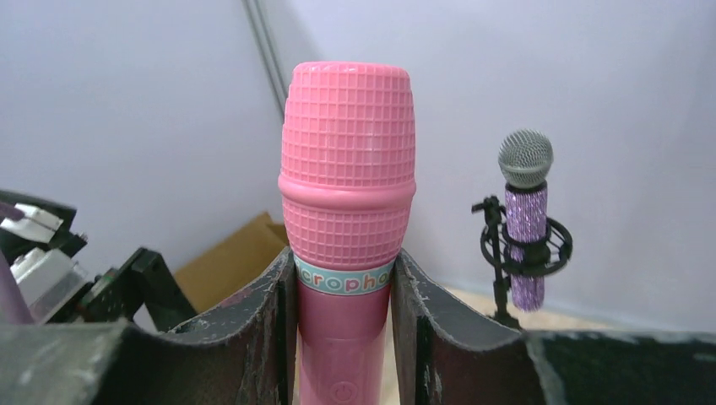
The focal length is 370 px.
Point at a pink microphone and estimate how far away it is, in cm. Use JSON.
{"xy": [346, 179], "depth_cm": 10.5}
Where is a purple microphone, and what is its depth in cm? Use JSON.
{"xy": [525, 158], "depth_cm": 35.2}
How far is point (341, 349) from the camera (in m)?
0.13
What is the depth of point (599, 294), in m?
0.64
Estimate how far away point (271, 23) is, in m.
0.81
